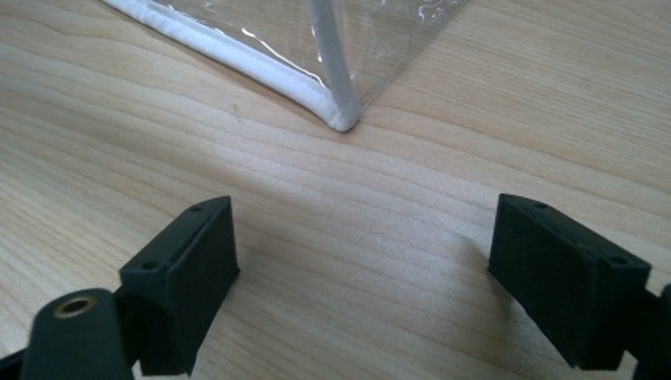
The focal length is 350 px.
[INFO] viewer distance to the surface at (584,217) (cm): 11.2
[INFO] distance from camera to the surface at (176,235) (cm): 6.7
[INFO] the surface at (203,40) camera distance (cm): 14.8
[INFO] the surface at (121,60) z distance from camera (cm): 14.7
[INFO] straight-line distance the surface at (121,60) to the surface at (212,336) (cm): 12.4
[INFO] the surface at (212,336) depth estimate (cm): 9.3
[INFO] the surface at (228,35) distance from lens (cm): 15.5
